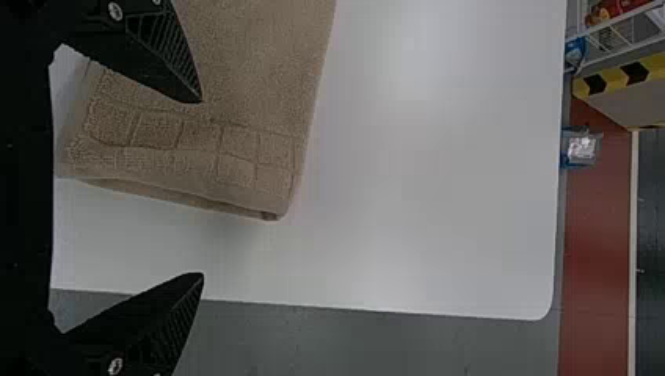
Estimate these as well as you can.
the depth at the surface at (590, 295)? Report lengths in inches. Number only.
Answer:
81.8
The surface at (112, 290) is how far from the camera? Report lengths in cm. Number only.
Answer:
23.3
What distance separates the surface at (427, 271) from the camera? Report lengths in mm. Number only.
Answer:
372
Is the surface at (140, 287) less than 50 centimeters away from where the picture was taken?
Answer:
yes
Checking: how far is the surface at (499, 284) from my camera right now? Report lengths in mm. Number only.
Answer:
428
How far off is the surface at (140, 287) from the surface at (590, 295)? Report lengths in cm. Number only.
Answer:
257.3
